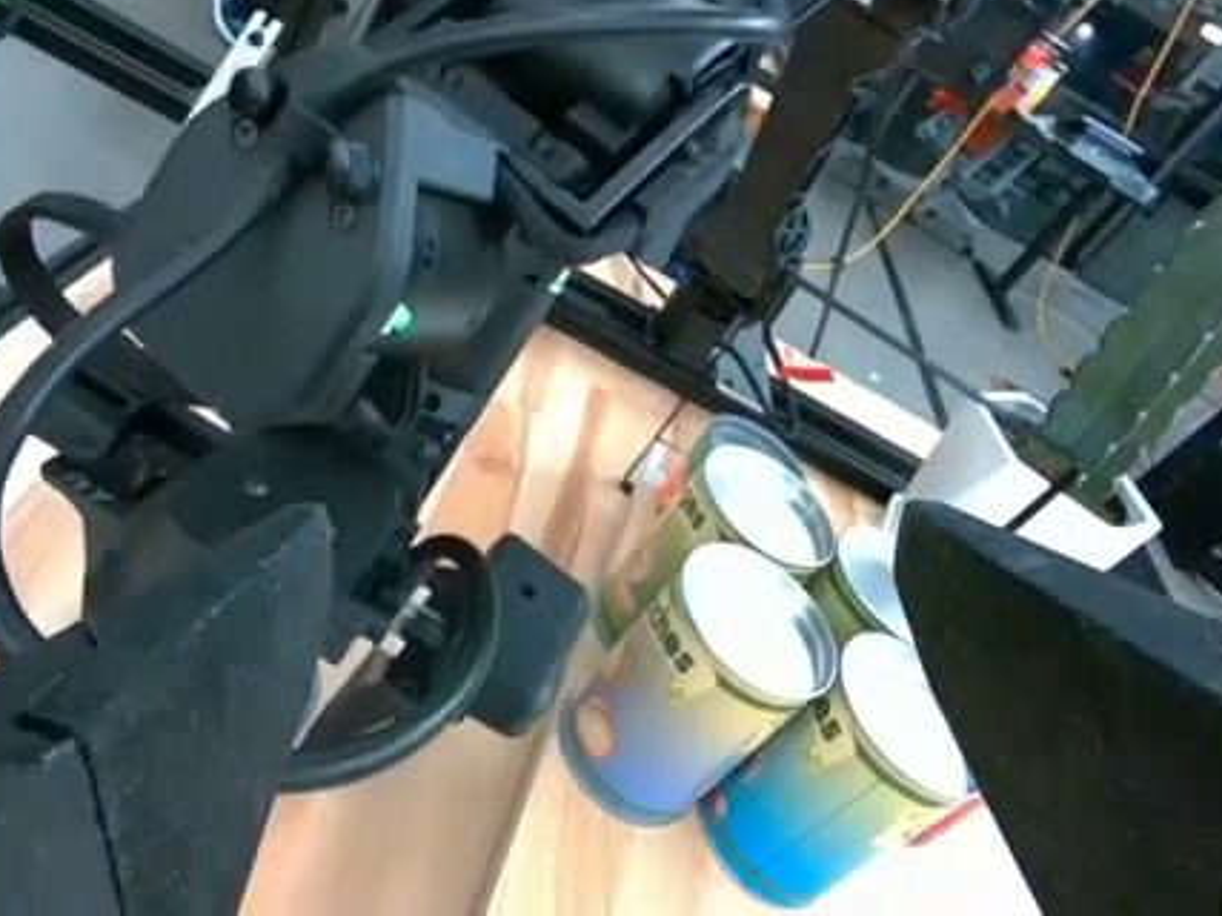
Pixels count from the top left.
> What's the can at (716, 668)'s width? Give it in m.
around 0.061 metres
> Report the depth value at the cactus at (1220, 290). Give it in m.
around 0.515 metres
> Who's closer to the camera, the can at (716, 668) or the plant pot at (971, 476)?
the can
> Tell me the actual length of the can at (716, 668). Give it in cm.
around 11.5 centimetres
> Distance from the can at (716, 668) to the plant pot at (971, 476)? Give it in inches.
around 13.9 inches
